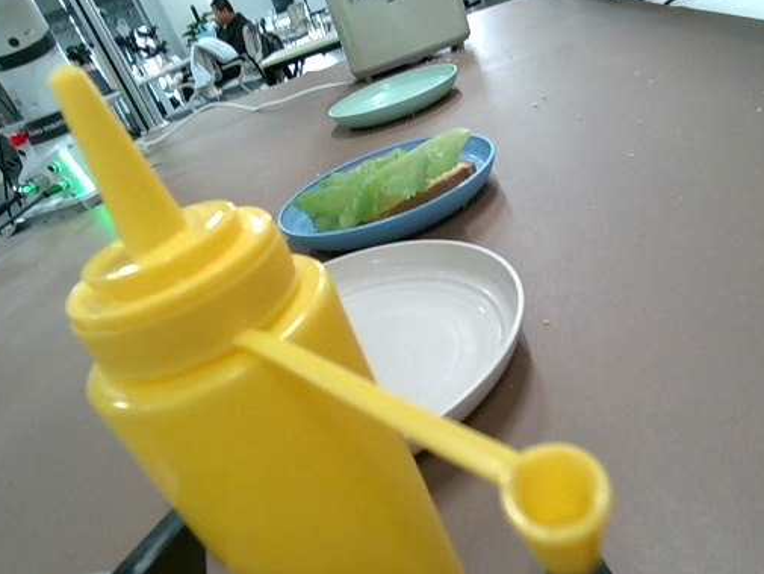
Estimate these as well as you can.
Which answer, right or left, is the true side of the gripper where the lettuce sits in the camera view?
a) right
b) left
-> b
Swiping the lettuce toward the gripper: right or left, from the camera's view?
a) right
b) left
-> a
